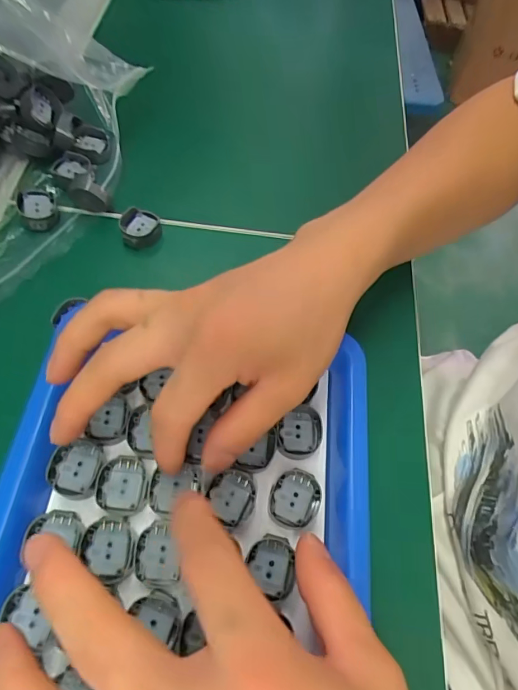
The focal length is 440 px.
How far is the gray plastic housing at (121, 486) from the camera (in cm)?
22.1
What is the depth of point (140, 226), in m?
0.30
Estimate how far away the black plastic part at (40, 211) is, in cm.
30.3
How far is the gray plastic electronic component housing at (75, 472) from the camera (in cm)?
22.4
